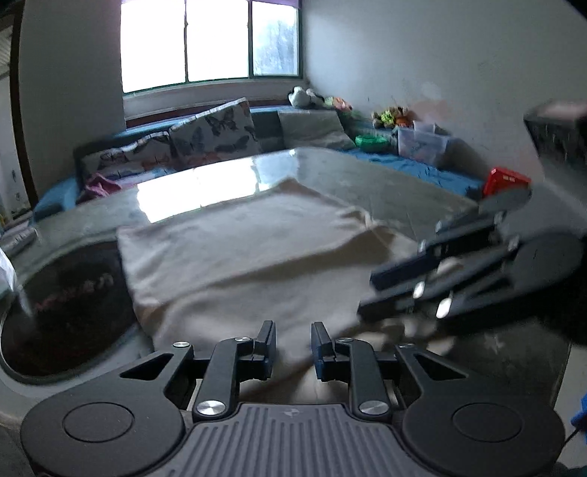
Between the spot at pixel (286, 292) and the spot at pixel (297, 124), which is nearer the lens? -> the spot at pixel (286, 292)
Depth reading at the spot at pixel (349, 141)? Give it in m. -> roughly 2.18 m
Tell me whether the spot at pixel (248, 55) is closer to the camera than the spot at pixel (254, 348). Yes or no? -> no
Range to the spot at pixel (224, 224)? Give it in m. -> roughly 0.32 m
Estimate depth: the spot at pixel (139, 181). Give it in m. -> roughly 1.38 m
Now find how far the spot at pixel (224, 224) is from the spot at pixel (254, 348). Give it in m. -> roughly 0.23 m
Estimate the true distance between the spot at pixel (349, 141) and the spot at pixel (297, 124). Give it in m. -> roughly 0.44 m
